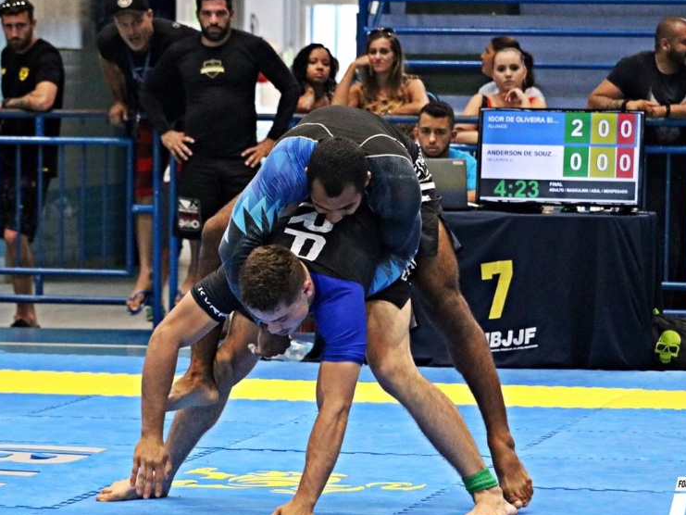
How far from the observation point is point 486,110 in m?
13.7

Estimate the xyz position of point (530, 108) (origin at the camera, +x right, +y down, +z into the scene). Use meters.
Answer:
(1.10, -0.87, 13.66)

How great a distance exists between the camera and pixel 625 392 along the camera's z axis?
12.6m

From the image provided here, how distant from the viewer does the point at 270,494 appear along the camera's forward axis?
8621 mm

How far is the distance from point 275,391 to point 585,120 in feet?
8.36

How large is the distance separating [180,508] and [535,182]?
5.90 meters

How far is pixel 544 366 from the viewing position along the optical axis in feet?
44.9

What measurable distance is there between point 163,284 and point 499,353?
105 inches

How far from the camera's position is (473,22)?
20513 millimetres

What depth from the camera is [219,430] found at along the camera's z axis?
10.8m

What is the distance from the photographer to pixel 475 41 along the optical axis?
20.6 meters

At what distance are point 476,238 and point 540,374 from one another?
34.3 inches

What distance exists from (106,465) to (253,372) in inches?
165

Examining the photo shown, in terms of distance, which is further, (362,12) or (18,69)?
(362,12)

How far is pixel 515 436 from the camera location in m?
10.7

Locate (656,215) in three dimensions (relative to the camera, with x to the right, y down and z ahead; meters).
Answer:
(1.89, -0.25, 14.08)

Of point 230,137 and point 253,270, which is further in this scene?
point 230,137

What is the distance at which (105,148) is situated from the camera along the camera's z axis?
610 inches

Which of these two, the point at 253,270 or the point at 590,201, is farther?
the point at 590,201

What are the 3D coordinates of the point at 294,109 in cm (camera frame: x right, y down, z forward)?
(-30, -91, 1433)

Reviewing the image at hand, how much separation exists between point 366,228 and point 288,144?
0.37m

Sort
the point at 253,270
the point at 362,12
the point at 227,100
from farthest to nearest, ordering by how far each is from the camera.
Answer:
1. the point at 362,12
2. the point at 227,100
3. the point at 253,270

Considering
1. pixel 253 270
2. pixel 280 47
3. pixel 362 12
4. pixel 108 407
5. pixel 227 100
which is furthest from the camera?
pixel 280 47
